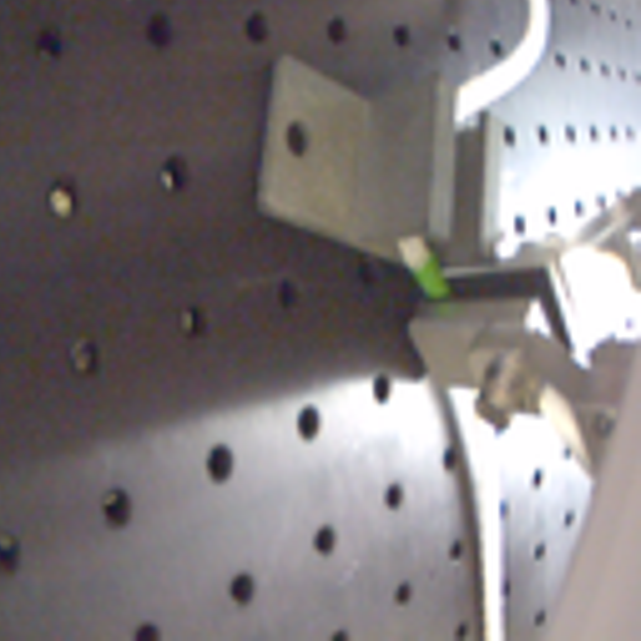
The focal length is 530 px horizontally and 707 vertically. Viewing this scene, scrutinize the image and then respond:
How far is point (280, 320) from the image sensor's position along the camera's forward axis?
0.124m

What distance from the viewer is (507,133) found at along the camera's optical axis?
0.595 ft

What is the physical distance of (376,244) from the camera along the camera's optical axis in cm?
13.2

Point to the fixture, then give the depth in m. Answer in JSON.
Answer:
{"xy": [360, 153], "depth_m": 0.133}

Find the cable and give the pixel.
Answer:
(512,58)

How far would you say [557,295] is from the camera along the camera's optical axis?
11.0cm

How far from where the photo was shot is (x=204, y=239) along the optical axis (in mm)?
113

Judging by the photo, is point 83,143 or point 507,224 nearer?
point 83,143

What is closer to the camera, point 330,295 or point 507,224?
point 330,295

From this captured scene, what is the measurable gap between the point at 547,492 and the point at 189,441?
0.150 meters

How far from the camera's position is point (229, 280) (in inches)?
4.61

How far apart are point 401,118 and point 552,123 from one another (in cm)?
10.7

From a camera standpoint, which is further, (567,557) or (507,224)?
(567,557)

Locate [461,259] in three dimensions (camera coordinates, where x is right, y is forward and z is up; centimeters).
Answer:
(3.6, 13.1, 1.2)

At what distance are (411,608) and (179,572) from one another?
7.6 centimetres

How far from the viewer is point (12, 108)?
8.9 centimetres

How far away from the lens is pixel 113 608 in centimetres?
10.1

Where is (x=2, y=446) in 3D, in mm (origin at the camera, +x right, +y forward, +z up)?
(-61, 89, -18)
